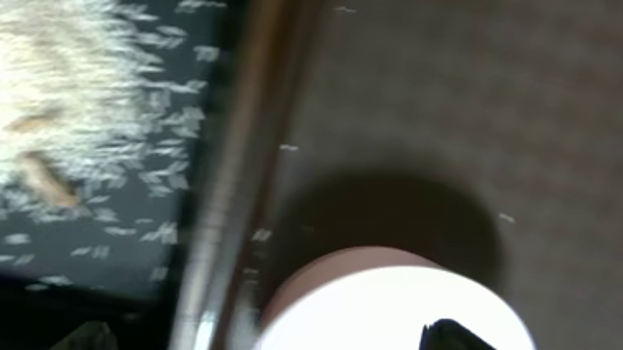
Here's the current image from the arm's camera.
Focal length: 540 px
Point column 487, row 304 or point column 299, row 262, farther from camera?
=> point column 299, row 262
what depth is point column 229, row 230 at
I need it in meters. Roughly is fine.
=> I'd say 0.23 m.
Point column 372, row 17 closer than 0.3 m to the lens?
=> yes
